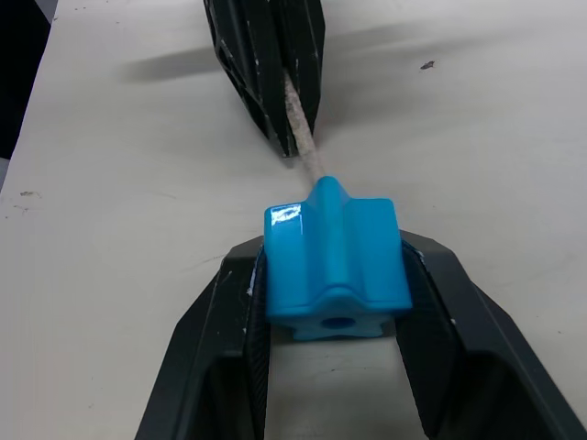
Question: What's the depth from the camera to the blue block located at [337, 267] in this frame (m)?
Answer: 0.073 meters

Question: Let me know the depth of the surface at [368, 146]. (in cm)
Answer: 12.1 centimeters

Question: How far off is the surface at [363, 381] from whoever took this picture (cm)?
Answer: 8.6 centimeters

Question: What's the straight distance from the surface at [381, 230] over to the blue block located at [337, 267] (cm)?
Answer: 1.6 centimeters

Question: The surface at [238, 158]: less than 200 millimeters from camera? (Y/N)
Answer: Y

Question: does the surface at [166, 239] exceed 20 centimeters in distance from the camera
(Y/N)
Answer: N

